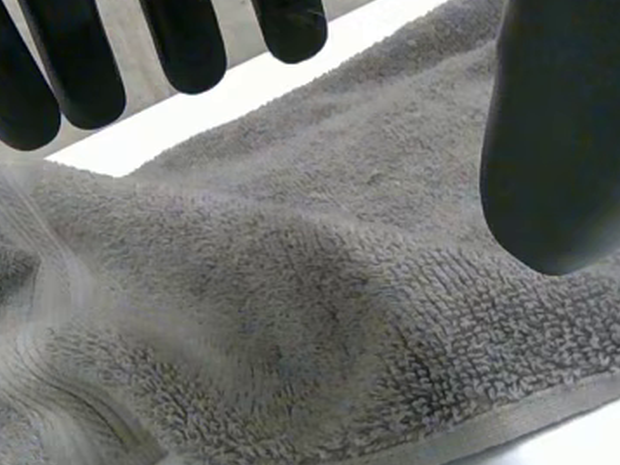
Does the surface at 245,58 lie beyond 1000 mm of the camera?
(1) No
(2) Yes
1
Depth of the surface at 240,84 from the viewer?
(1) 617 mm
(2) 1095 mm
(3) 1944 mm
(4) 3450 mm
1
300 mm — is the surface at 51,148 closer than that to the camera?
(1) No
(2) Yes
1
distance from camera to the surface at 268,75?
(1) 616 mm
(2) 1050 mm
1
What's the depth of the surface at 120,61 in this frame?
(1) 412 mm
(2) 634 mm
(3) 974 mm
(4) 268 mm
2
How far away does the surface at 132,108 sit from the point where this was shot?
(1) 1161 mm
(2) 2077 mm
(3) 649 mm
3
